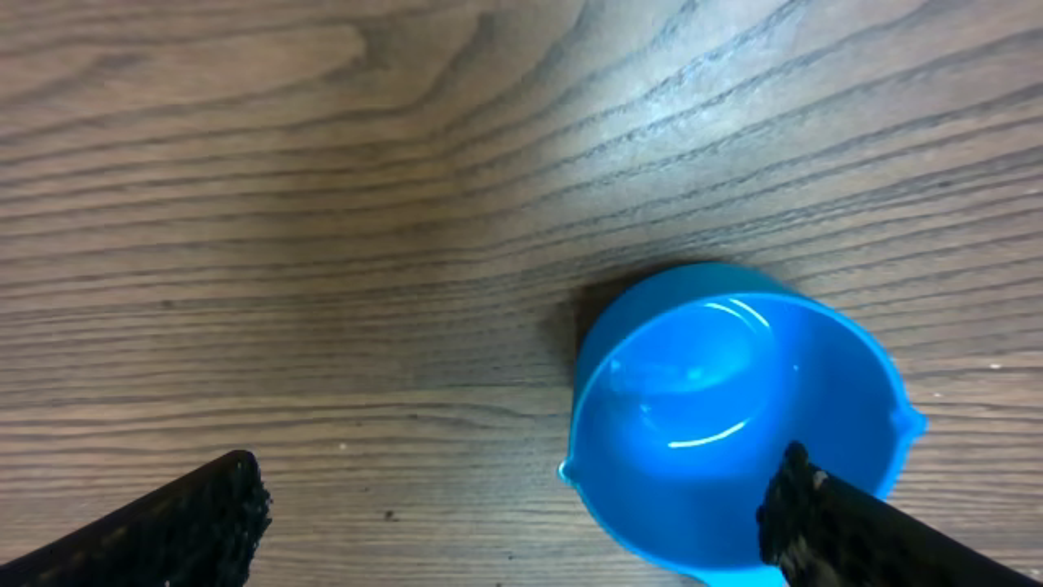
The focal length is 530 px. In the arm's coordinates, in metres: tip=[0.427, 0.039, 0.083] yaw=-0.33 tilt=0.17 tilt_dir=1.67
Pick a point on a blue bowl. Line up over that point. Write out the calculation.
Blue bowl: at (726, 369)
Where the gripper would land: (539, 314)
Gap right in the image ≈ 0.064 m
Gap up in the image ≈ -0.016 m
Image right, in the arm's axes = (cos(yaw), sin(yaw)) = (cos(-0.33), sin(-0.33)) = (0.946, -0.324)
Image up, in the arm's axes = (-sin(yaw), cos(yaw)) = (0.324, 0.946)
Move = gap right · image right + gap up · image up = 0.064 · (0.946, -0.324) + (-0.016) · (0.324, 0.946) = (0.055, -0.036) m
Goal = tip + move = (0.427, 0.039) + (0.055, -0.036) = (0.482, 0.003) m
Distance to move = √(0.055² + (-0.036)²) = 0.066 m
Already lined up (within 0.02 m)? 0.066 ≥ 0.02, so no
